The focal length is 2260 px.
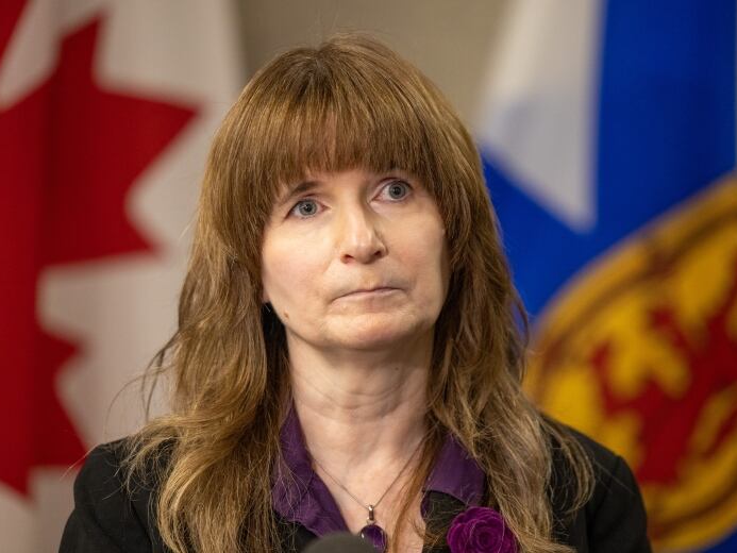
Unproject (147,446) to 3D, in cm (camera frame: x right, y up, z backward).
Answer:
(-31, -23, -311)

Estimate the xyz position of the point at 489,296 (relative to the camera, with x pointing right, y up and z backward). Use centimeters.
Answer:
(18, -3, -333)

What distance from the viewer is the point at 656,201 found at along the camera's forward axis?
17.4 ft

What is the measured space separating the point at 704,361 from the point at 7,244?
5.38 ft

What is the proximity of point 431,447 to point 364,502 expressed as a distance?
0.57 ft

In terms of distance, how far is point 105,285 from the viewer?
501 centimetres

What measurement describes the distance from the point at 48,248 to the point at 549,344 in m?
1.20

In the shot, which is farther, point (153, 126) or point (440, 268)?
point (153, 126)

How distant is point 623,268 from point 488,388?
2054 mm

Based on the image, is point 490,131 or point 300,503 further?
point 490,131

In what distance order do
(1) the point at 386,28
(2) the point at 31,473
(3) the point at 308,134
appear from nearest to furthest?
(3) the point at 308,134, (2) the point at 31,473, (1) the point at 386,28

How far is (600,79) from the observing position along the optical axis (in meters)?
5.38

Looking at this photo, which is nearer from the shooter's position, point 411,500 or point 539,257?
point 411,500

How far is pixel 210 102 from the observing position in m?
5.21

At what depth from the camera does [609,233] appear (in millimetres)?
5337

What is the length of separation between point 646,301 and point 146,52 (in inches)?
51.1

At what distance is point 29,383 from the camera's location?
188 inches

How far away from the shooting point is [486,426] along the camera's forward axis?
3280mm

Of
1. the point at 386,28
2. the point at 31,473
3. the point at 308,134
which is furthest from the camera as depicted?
the point at 386,28

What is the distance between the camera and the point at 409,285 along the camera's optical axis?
2.91m

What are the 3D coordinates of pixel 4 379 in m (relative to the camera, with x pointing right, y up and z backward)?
(-0.76, -0.21, -4.71)

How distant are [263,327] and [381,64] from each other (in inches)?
18.5

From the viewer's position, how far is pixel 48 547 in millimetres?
4917
